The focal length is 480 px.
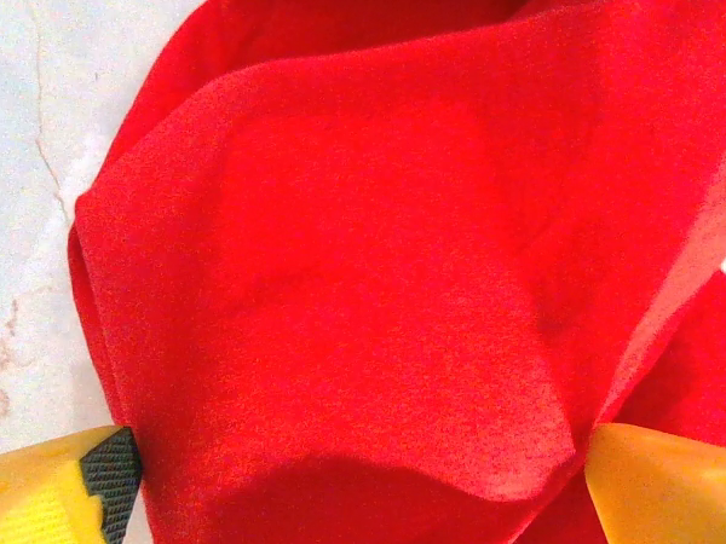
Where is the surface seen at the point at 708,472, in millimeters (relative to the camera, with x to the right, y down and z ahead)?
(51, 30, 71)

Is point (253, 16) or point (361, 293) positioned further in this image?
point (253, 16)

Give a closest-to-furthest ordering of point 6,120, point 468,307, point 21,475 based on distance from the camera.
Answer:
point 21,475 → point 468,307 → point 6,120

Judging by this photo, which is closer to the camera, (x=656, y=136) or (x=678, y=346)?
(x=656, y=136)

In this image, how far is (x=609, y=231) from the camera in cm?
8.6

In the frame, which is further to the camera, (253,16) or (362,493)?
(253,16)

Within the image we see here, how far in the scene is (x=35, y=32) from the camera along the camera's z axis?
0.14 metres

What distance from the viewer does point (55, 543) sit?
70mm

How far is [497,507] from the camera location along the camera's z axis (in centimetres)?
9.5

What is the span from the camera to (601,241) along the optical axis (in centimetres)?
8.7

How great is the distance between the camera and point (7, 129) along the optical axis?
0.458ft

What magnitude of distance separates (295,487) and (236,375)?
0.079ft

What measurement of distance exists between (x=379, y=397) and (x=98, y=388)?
0.10m

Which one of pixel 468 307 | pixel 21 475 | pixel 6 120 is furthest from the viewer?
pixel 6 120

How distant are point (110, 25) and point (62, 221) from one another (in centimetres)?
6.6

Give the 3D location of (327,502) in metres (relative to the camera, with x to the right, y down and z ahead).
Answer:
(-0.007, 0.044, 0.091)

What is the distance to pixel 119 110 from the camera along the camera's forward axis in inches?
5.91

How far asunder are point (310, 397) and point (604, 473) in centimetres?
5.7

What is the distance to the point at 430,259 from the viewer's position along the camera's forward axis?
0.09 metres

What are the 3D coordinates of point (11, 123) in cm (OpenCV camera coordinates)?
(-10.6, -4.5, 14.0)

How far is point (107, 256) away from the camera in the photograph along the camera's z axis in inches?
4.05

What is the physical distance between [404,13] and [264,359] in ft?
0.38

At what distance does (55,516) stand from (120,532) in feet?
0.07
